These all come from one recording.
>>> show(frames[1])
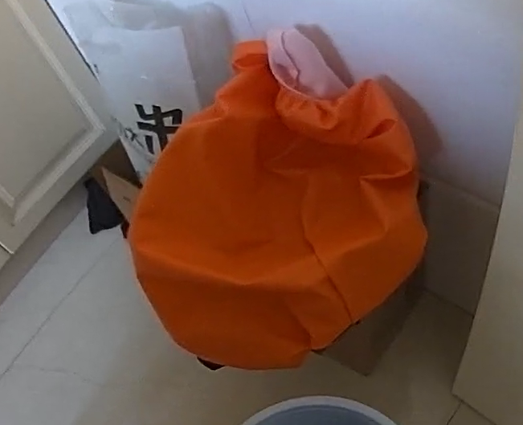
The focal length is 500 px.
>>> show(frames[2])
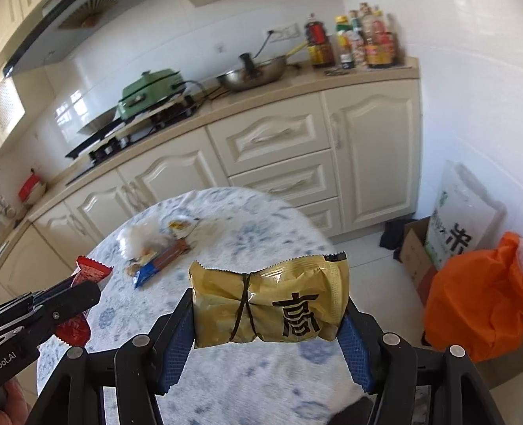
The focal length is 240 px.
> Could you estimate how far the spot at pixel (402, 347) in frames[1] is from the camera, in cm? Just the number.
78.9
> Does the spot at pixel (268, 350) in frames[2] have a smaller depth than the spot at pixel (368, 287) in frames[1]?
Yep.
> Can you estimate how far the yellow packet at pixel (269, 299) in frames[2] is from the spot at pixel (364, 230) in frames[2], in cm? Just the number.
116.2
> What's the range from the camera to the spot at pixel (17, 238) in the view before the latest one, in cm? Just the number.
104.3
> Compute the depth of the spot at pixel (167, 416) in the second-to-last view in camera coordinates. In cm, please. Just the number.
81.5
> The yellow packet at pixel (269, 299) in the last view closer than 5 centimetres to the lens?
Nope.
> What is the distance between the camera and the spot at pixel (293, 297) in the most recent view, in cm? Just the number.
8.9
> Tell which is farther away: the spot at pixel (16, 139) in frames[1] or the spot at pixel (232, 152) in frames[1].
spot at pixel (16, 139) in frames[1]
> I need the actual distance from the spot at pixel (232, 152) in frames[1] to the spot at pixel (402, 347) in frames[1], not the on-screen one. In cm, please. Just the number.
46.5
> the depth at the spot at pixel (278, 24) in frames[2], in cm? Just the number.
98.6
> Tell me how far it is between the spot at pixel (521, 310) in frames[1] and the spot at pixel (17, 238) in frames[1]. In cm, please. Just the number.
101.8
